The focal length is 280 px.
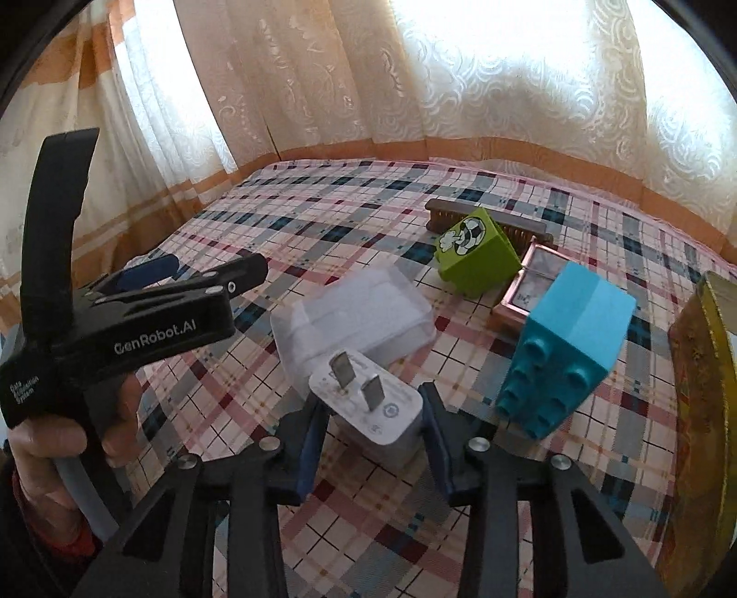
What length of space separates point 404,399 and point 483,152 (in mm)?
335

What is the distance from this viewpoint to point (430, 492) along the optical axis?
10.0cm

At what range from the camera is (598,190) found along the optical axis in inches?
8.49

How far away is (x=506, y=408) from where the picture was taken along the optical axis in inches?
4.20

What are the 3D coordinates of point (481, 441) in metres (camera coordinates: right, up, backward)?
(0.033, -0.037, -0.074)

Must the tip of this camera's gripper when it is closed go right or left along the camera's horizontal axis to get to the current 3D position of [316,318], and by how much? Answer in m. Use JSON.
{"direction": "left", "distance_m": 0.030}

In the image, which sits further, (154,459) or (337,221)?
(337,221)

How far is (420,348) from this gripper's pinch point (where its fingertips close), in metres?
0.04

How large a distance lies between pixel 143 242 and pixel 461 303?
1259 millimetres

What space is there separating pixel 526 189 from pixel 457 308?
18.7 cm

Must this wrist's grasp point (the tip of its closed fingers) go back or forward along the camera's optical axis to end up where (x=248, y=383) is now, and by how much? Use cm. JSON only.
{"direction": "forward", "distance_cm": 2.7}

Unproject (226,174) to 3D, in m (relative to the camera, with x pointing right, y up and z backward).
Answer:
(-0.361, 0.356, -0.571)

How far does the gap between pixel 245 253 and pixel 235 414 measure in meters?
0.17

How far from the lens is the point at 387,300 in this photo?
144 millimetres

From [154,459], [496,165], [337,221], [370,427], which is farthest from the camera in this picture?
[496,165]

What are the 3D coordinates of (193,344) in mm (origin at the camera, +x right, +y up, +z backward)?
(-65, -10, -89)

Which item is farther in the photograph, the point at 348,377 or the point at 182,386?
the point at 182,386

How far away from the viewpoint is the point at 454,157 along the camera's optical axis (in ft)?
0.99

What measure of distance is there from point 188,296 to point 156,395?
133mm

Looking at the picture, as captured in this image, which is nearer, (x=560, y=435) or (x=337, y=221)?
(x=560, y=435)

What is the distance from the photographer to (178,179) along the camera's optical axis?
0.68 m

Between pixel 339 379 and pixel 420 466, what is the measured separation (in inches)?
2.25

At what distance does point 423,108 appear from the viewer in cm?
26.8

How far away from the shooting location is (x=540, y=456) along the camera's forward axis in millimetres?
97

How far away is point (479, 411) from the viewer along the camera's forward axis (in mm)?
119

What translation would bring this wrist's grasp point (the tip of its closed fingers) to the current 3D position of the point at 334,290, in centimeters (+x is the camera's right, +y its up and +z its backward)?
(-2.2, 5.1, -2.7)

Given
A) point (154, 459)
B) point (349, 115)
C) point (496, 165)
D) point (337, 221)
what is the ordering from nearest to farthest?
point (154, 459)
point (337, 221)
point (496, 165)
point (349, 115)
